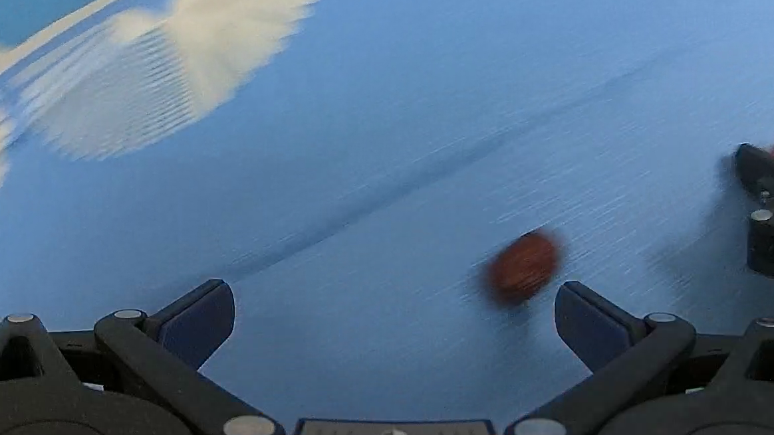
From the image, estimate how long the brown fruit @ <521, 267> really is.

Roughly 3.4cm at its longest.

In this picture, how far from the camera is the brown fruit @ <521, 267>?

Close to 17.3cm.

